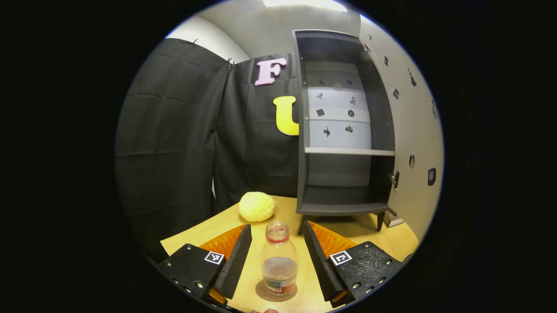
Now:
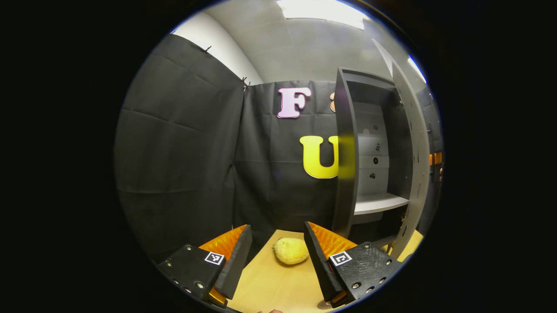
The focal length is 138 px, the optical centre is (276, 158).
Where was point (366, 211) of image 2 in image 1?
[314, 149]
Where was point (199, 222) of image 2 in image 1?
[183, 182]
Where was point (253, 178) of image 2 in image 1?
[233, 140]
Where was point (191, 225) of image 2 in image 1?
[175, 184]
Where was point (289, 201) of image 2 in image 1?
[264, 159]
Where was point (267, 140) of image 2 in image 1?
[245, 105]
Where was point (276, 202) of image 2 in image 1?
[253, 161]
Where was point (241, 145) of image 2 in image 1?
[224, 113]
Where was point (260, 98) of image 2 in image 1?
[241, 72]
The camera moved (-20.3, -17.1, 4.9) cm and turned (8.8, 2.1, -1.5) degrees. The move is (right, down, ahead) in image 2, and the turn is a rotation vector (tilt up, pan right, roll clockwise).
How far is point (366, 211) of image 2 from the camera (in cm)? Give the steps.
In image 1: (314, 149)
Lens distortion: too large to triangulate
Depth by eye ≈ 36.5 cm
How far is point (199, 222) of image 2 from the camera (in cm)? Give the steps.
In image 1: (183, 182)
Lens distortion: too large to triangulate
Depth by eye ≈ 68.2 cm
